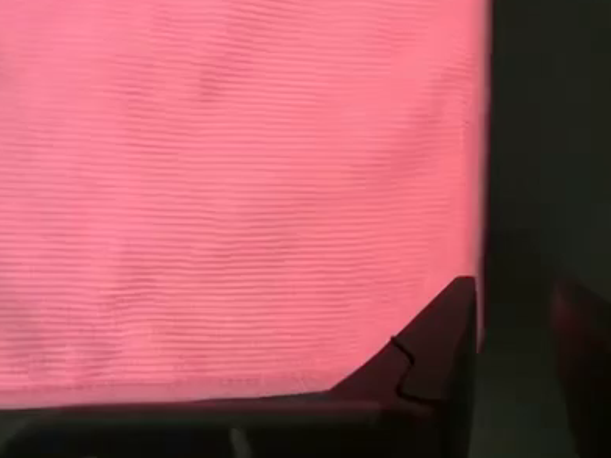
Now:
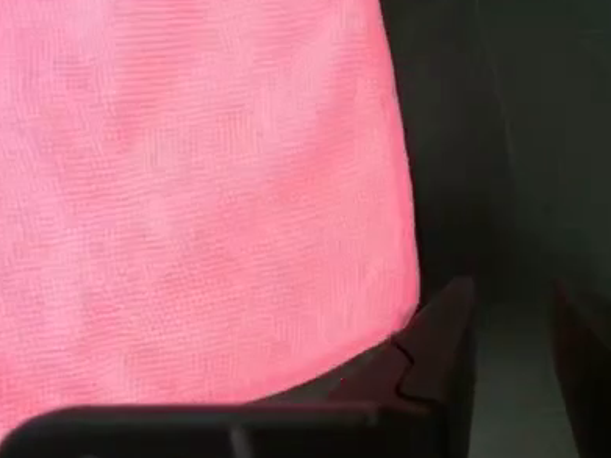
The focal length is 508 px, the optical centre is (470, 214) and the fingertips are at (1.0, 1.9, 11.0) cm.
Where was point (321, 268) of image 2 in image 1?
[372, 276]
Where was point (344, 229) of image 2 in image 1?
[407, 240]
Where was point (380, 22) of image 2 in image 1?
[483, 38]
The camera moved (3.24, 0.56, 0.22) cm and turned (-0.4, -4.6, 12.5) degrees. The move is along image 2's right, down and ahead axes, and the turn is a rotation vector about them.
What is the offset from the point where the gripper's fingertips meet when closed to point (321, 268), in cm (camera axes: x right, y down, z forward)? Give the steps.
Match in image 1: (372, 276)
Lens distortion: small
Without the rotation = (372, 276) rotated by (0.4, 4.6, -12.5) degrees = (429, 287)
Disparity in x = 429 - 321 = 108 px
Pixels from centre = 429 - 470 = -41 px
Depth = (focal length · move right - pixels from centre · move ahead) / disparity = (508 · 3.24 - (-41) · 0.22) / 108 = (1645.92 - (-9.02)) / 108 = 1654.94 / 108 = 15.3 cm
Right of the camera = (x - centre x) · depth / focal length = (321 - 470) · 15.3 / 508 = -4.5 cm
Down from the camera = (y - centre y) · depth / focal length = (268 - 214) · 15.3 / 508 = 1.6 cm
Offset = (right, down, depth) - fingertips = (-4.5, 1.6, 15.3) - (1.0, 1.9, 11.0) = (-5.5, -0.3, 4.3) cm
Would closing now pinch that exact spot? no
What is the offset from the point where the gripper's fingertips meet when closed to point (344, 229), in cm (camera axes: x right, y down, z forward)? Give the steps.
Match in image 1: (407, 240)
Lens distortion: small
Without the rotation = (407, 240) rotated by (0.4, 4.6, -12.5) degrees = (454, 245)
Disparity in x = 454 - 344 = 110 px
Pixels from centre = 454 - 470 = -16 px
Depth = (focal length · move right - pixels from centre · move ahead) / disparity = (508 · 3.24 - (-16) · 0.22) / 110 = (1645.92 - (-3.52)) / 110 = 1649.44 / 110 = 15.0 cm
Right of the camera = (x - centre x) · depth / focal length = (344 - 470) · 15.0 / 508 = -3.7 cm
Down from the camera = (y - centre y) · depth / focal length = (229 - 214) · 15.0 / 508 = 0.4 cm
Offset = (right, down, depth) - fingertips = (-3.7, 0.4, 15.0) - (1.0, 1.9, 11.0) = (-4.7, -1.5, 4.0) cm
Would closing now pinch that exact spot? no
